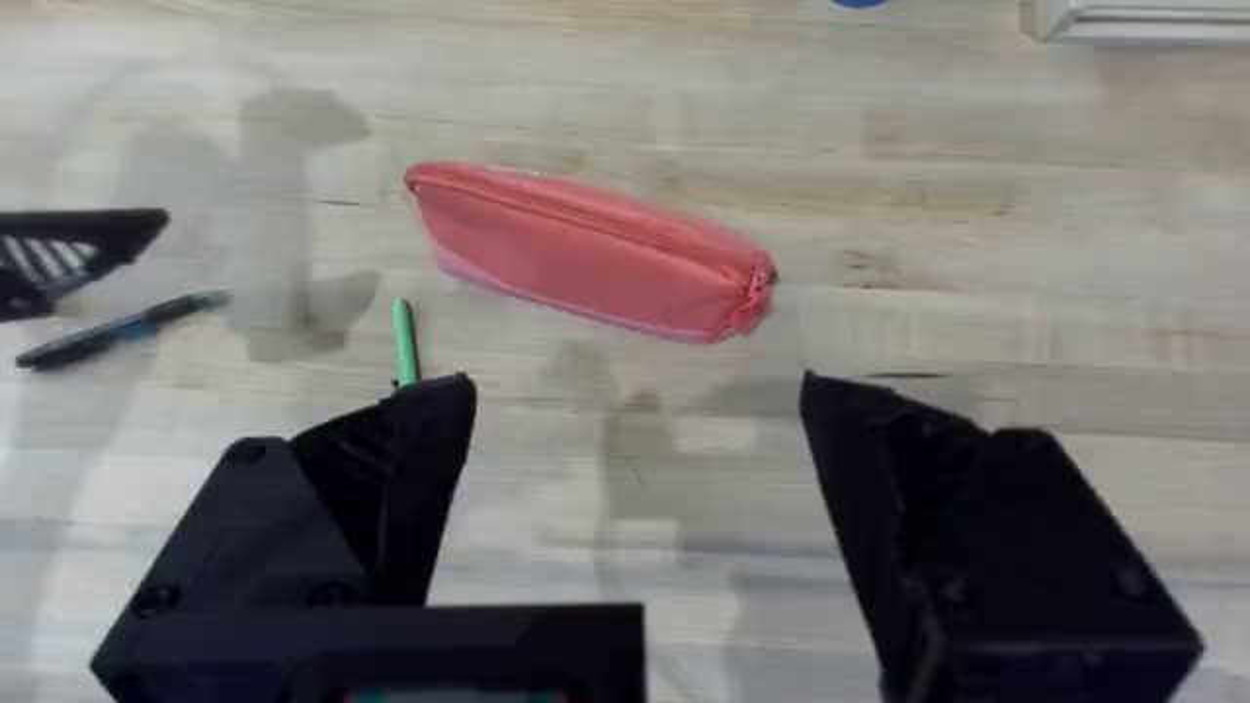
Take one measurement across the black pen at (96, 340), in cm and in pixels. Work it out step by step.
True span ~ 14.9 cm
Edges: (21, 367), (228, 295)
Span in pixels = sqrt((228 - 21)**2 + (367 - 295)**2) = 219 px
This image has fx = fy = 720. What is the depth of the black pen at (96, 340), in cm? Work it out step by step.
Distance from the camera = focal length * true span / span in pixels = 720 * 14.9 / 219 = 49.0 cm
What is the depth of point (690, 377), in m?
0.480
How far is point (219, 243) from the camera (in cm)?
50.1
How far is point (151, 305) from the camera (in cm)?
49.7
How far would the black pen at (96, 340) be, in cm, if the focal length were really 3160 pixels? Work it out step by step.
Distance from the camera = focal length * true span / span in pixels = 3160 * 14.9 / 219 = 215.0 cm
